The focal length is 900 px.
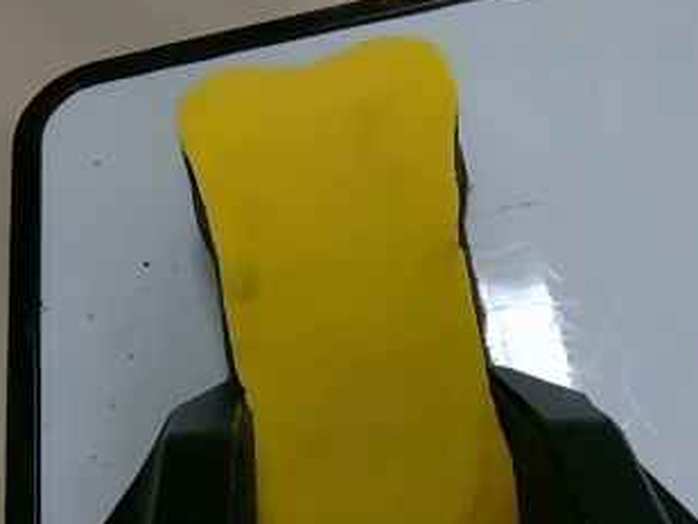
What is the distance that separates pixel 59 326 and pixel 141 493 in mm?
41

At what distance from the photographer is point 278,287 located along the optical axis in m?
0.10

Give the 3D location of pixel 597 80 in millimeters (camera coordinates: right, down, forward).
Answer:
(33, -24, 125)

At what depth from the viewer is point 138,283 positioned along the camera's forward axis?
0.370 ft

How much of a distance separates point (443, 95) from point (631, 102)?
32 millimetres

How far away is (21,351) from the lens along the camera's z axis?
109 millimetres

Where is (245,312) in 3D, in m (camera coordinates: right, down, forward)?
(-0.011, 0.006, 0.096)

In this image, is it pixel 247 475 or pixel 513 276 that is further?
pixel 513 276

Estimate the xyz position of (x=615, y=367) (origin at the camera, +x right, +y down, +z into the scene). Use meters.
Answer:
(0.031, 0.013, 0.107)

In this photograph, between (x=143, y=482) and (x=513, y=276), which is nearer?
(x=143, y=482)

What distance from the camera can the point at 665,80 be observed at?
123mm

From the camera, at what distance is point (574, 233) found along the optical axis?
116 mm

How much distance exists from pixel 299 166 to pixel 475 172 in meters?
0.03

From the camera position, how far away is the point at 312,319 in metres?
0.10

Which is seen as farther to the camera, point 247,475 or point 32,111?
point 32,111

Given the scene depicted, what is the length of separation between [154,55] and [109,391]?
5.3 centimetres

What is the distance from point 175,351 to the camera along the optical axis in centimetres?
10.9

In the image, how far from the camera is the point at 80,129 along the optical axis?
12.5cm

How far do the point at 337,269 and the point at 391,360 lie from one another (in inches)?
0.48

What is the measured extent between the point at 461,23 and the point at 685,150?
0.117 feet

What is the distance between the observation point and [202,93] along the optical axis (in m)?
0.11
